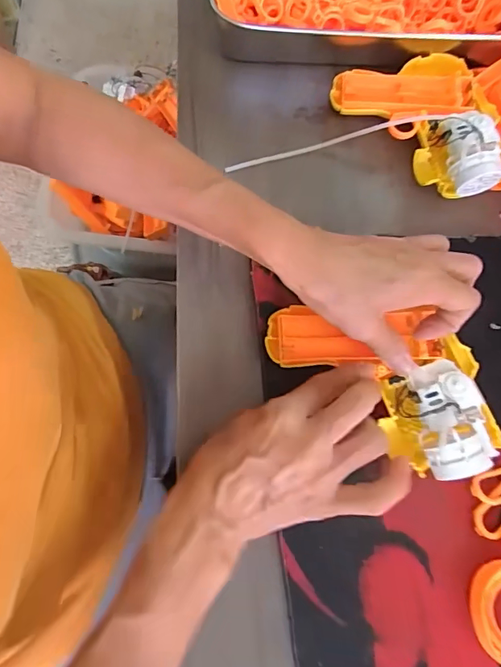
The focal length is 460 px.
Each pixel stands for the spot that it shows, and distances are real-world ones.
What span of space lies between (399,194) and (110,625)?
0.376 meters

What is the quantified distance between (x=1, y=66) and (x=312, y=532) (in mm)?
347

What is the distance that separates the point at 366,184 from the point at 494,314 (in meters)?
0.146

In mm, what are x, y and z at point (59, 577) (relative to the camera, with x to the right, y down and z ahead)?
(-126, 155, 306)

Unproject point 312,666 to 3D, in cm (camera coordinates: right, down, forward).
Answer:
(3.3, 19.4, 30.6)

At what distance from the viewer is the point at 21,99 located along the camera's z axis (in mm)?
237

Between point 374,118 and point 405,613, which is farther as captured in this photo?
point 374,118

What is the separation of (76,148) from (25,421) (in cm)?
16.3

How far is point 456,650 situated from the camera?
0.325 m

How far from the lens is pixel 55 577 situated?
0.989 ft

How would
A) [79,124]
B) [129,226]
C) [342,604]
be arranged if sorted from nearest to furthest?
[79,124], [342,604], [129,226]

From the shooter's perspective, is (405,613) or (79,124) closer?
(79,124)

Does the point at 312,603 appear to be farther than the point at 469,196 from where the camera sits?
No

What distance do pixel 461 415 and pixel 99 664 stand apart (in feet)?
0.822

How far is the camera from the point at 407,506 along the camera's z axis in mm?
339

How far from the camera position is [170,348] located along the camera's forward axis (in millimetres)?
429

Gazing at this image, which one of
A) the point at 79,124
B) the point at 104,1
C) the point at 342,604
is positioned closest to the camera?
the point at 79,124

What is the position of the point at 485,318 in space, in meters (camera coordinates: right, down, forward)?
(0.179, -0.015, 0.382)

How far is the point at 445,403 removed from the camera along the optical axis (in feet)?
1.044

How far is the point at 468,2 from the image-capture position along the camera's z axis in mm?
417

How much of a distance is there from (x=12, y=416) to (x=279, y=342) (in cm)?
18.0

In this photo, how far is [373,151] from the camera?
1.312 ft

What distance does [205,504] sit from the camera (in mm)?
273
